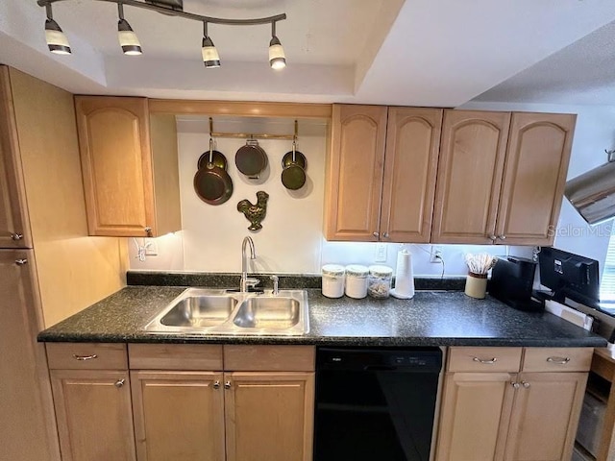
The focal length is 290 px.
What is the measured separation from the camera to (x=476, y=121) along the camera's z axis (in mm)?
1588

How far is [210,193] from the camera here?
1.85 meters

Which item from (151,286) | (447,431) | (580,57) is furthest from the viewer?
(151,286)

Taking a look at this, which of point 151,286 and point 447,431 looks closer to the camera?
point 447,431

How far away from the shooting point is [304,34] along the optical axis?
1.17 metres

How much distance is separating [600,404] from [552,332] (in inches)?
17.8

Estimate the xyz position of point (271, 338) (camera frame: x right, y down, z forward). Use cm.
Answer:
(-17, 51, 135)

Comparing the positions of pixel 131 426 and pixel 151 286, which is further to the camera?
pixel 151 286

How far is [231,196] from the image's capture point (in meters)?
1.90

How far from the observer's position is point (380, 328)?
4.75ft

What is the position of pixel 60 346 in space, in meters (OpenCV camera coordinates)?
(-1.17, 0.55, 1.35)

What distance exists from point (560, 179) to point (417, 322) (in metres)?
1.16

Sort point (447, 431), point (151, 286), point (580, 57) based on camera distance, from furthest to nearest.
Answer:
point (151, 286)
point (447, 431)
point (580, 57)

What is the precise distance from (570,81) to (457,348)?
4.90ft

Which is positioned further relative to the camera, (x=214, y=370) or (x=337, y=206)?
(x=337, y=206)

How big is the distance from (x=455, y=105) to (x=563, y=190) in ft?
2.65

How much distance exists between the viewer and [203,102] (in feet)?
5.08

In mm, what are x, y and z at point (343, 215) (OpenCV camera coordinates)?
(209, -86, 1654)

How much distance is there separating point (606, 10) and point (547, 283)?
1.57 meters

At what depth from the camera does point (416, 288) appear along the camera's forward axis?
1.99 metres

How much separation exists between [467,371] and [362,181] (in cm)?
112

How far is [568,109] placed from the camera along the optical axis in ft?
6.03

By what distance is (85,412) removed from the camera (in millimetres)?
1410
